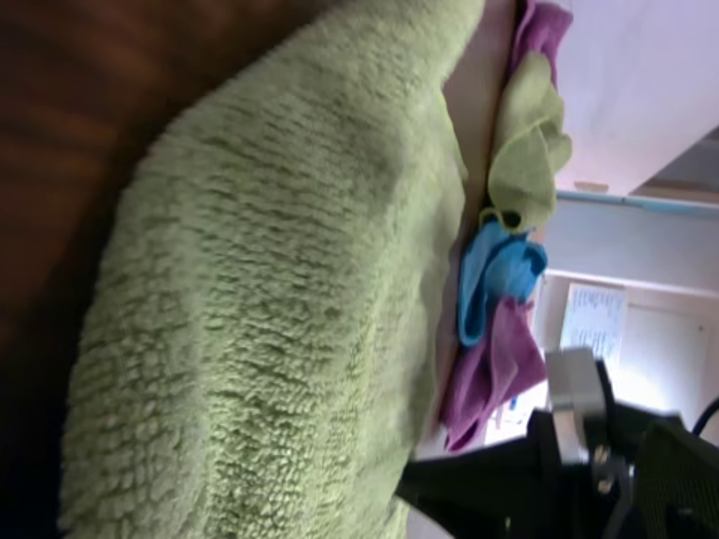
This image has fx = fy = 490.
The purple cloth seen at 501,367 lies to the gripper's right.
The TCP must translate sideways to align with the green cloth seen at 531,142, by 4.5 inches right.
